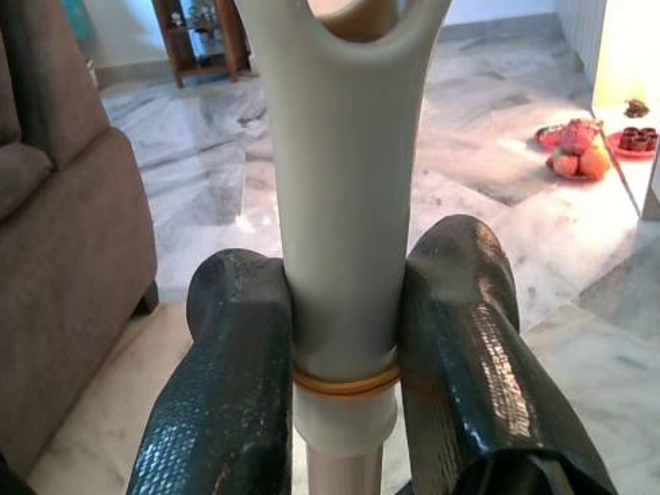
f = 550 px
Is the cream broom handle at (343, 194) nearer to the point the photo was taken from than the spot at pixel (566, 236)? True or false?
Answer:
true
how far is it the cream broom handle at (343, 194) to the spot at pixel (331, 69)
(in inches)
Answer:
Somewhere around 0.7 inches.
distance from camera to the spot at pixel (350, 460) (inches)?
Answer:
Maybe 4.6 inches.
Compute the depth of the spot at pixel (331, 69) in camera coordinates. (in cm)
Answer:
Close to 6.6 centimeters.
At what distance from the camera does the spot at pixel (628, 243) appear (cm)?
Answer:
Roughly 136.8 centimeters.
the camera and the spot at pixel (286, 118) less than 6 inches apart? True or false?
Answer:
true
